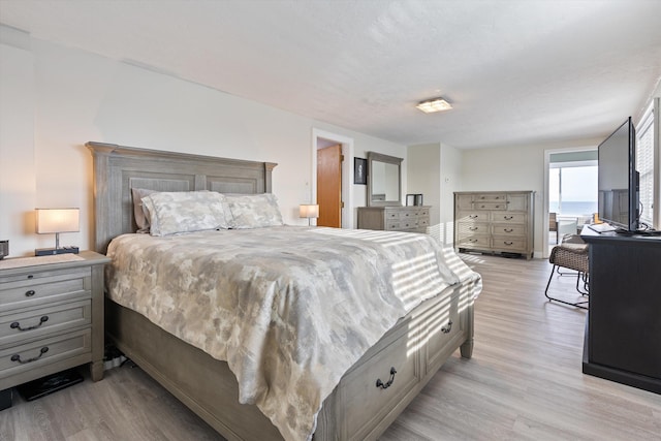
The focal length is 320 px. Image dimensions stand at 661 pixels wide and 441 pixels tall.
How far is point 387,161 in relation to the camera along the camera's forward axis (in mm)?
6180

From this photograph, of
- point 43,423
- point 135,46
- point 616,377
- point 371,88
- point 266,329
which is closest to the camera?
point 266,329

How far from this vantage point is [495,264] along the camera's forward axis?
18.7 feet

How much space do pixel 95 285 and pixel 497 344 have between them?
9.64 ft

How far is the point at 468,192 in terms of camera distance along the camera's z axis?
22.4ft

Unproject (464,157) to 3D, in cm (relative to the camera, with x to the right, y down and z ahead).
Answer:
(311, -147, 742)

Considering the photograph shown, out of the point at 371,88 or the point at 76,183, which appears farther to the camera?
the point at 371,88

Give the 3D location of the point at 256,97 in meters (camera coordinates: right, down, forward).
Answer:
(-0.85, -1.41, 3.67)

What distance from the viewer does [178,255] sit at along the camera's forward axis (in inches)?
67.7

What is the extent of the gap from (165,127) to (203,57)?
0.79 meters

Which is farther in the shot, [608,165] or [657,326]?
[608,165]

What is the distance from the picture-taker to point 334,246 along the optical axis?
1753mm

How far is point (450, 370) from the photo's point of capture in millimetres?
2152

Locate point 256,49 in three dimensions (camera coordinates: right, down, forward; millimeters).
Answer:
(-588, -1366, 2539)

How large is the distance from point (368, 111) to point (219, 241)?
2952mm

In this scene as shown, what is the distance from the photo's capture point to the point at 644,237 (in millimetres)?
2006

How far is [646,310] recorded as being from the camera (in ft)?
6.34

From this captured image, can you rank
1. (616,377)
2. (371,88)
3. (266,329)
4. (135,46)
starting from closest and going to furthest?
(266,329), (616,377), (135,46), (371,88)

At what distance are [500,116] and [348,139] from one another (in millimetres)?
2230

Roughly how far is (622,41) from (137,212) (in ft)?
13.3

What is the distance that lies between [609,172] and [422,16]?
212cm

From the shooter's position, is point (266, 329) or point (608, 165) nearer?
point (266, 329)

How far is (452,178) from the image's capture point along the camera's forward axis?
23.1 ft
